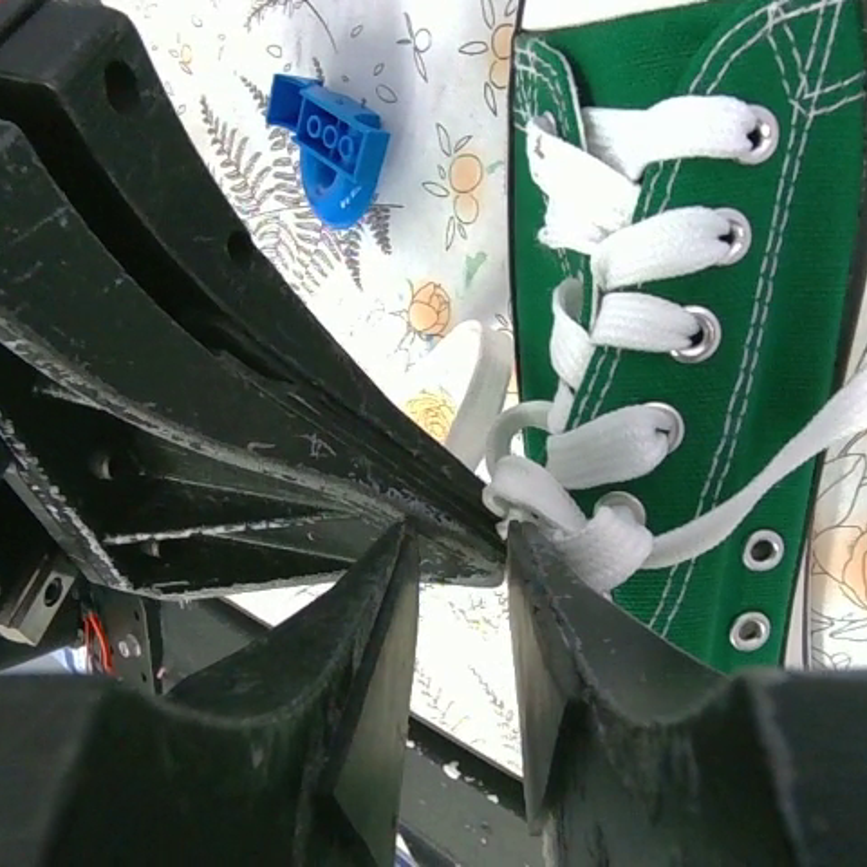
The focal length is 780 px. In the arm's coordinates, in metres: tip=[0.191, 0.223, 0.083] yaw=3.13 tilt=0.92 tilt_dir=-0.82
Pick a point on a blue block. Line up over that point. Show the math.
Blue block: pixel (338, 130)
Spot straight below the gripper: (471, 534)
Gap right in the picture ≈ -0.102 m
Gap up in the picture ≈ 0.087 m
Picture right, in the arm's axes = (cos(yaw), sin(yaw)) = (cos(3.13), sin(3.13)) = (-1.000, 0.012)
Picture up, in the arm's axes = (-sin(yaw), cos(yaw)) = (-0.012, -1.000)
Move = gap right × picture right + gap up × picture up = -0.102 × (-1.000, 0.012) + 0.087 × (-0.012, -1.000) = (0.101, -0.088) m
Target = tip + move = (0.191, 0.223) + (0.101, -0.088) = (0.292, 0.135) m
Length of the move = √(0.101² + (-0.088)²) = 0.134 m
Lined up before moving (within 0.02 m)? 0.134 ≥ 0.02, so no
